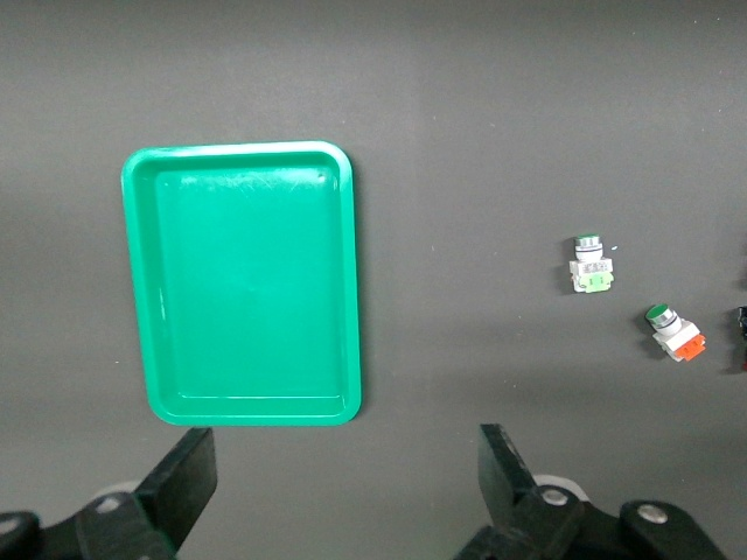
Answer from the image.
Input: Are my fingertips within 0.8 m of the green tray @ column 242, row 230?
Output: Yes.
